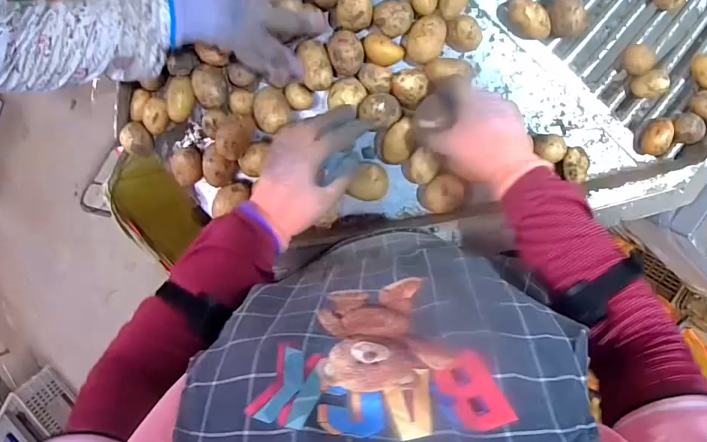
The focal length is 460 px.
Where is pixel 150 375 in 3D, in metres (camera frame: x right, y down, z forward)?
(-0.171, 0.131, 0.341)

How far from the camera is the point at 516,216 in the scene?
1.307 ft

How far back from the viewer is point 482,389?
9.40 inches

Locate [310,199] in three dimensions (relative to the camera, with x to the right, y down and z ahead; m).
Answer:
(-0.040, -0.019, 0.427)

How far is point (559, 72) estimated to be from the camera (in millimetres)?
500

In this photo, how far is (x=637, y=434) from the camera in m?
0.227

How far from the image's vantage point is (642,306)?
0.312 meters

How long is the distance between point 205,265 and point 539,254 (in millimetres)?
300

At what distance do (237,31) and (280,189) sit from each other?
0.187m

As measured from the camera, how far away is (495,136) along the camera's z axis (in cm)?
40.5

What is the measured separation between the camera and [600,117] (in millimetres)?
504

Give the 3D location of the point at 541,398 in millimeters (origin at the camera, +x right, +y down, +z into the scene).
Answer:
(97, 103, 230)

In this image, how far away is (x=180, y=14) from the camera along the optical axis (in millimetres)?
422

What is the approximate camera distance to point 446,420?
22.3 centimetres

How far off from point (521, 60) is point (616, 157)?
0.579ft
